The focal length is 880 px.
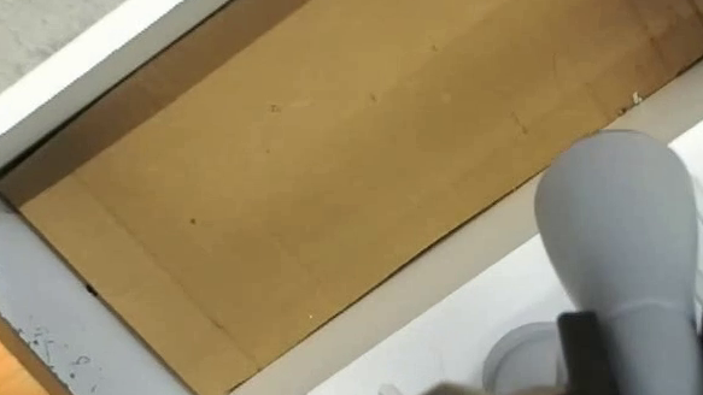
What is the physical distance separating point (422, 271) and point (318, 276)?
59mm

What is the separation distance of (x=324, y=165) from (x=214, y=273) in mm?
76

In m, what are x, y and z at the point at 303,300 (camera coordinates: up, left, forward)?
(-0.052, 0.023, 0.449)

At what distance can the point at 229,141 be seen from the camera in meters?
0.433

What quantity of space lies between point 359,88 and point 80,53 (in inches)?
4.86

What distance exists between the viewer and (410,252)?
443 millimetres

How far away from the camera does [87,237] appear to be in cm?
44.3

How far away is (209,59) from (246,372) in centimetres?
15.5

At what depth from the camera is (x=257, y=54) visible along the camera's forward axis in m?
0.423

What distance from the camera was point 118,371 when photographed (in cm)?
41.9

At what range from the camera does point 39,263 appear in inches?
16.79

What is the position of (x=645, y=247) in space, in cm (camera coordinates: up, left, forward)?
(-1.0, -6.2, 18.1)

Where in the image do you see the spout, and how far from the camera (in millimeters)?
(614,213), 189 millimeters

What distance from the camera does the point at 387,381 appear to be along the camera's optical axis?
0.353 meters

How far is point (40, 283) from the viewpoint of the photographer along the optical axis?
1.368 feet

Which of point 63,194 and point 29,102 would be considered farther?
point 63,194

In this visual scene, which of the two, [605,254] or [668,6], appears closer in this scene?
[605,254]

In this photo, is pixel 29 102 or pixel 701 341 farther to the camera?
pixel 29 102
